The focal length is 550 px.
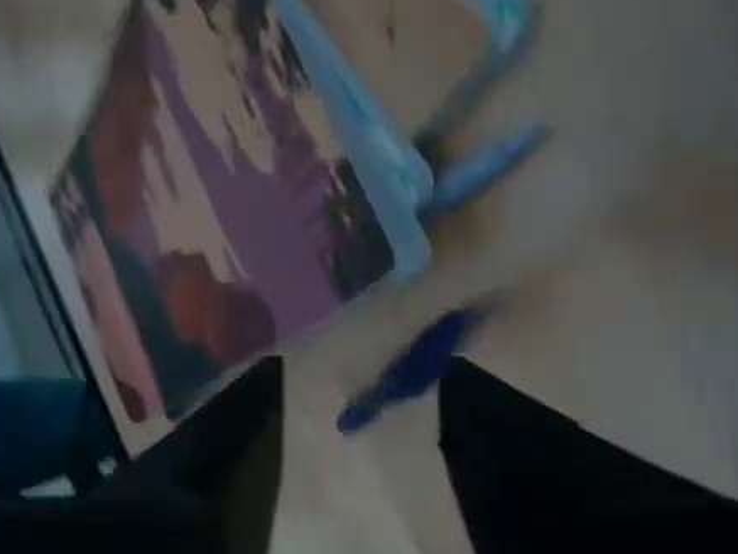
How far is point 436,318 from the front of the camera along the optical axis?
20.3cm

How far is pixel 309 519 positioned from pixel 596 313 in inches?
7.35

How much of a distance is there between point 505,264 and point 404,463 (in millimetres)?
99

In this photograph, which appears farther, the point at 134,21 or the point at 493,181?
the point at 134,21

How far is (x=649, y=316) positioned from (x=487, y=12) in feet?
0.312

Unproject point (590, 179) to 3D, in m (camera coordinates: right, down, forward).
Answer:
(0.061, -0.027, 0.161)

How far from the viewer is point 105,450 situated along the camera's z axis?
1.314 feet

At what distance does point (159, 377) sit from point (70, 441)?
0.213 m

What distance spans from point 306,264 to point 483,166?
6.5 centimetres

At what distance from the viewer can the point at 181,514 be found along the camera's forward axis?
0.042m

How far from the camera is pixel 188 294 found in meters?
0.236

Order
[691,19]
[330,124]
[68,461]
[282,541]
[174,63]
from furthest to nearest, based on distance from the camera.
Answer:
1. [68,461]
2. [282,541]
3. [174,63]
4. [330,124]
5. [691,19]

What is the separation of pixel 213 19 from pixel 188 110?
37mm

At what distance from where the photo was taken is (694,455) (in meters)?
0.163

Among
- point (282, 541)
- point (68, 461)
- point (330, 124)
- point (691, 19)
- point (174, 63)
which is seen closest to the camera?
point (691, 19)

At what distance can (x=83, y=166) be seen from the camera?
277 mm

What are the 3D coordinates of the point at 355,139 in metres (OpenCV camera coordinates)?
(-0.005, -0.042, 0.167)

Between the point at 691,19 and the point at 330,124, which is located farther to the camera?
the point at 330,124

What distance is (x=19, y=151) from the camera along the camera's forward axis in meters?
0.390

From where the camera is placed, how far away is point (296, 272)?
0.190 m

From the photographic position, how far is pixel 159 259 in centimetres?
24.6

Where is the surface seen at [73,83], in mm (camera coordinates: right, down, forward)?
(-181, -119, 316)

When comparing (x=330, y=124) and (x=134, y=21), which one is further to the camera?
(x=134, y=21)
